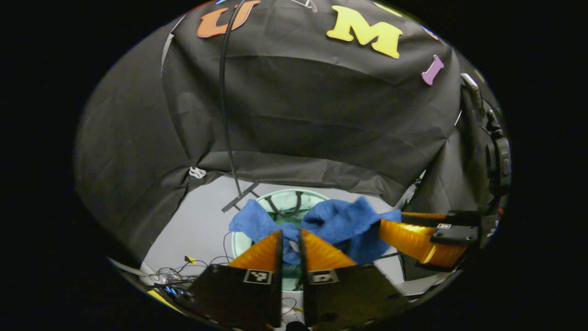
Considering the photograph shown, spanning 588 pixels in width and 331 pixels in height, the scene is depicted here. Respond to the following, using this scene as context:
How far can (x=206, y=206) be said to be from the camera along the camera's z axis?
2.511ft

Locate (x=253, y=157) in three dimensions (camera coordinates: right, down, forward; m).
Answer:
(-0.248, -0.075, 0.867)

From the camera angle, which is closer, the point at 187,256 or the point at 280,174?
the point at 187,256

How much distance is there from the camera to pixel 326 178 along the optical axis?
3.426ft

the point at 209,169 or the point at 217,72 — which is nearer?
the point at 217,72

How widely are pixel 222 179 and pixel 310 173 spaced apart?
615mm

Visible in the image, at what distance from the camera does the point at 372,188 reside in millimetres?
1074

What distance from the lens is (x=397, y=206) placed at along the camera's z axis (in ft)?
3.449

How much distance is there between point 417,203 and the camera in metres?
0.678

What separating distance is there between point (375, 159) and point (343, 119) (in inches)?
15.29

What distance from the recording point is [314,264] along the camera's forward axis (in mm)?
84

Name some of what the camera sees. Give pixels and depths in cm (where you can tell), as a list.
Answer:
- grey floor [202,220]: 68.7 cm
- round pale-green mesh laundry hamper [285,202]
- soft blue knitted garment [342,223]
- thin black stand pole [225,115]: 45.6 cm

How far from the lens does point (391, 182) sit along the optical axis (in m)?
0.979

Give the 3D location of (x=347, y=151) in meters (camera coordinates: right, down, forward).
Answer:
(0.303, -0.107, 0.784)

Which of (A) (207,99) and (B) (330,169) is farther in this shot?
(B) (330,169)

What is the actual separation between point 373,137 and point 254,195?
2.697ft

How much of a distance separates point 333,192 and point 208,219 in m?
0.910

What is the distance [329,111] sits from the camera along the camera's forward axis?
590 mm
